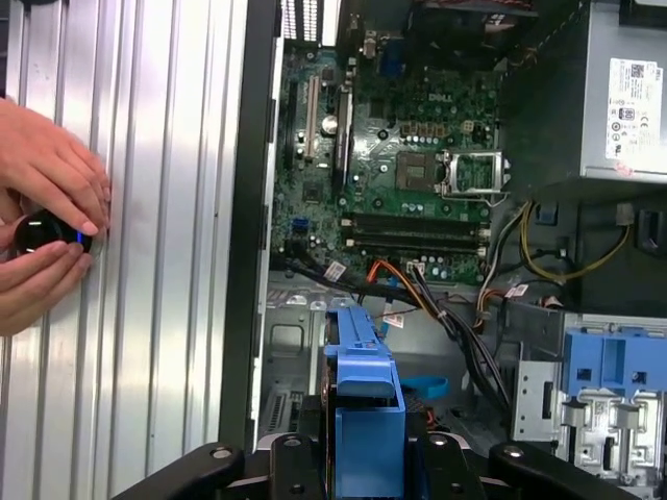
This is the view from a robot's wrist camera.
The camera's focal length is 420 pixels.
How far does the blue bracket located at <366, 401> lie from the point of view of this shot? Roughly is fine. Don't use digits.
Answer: one hundred twenty-seven millimetres
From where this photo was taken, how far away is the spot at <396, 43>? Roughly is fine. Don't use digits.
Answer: four hundred fourteen millimetres
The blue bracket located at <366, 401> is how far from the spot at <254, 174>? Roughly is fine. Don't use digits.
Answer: one hundred ninety-nine millimetres
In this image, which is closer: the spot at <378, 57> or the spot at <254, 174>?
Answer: the spot at <254, 174>
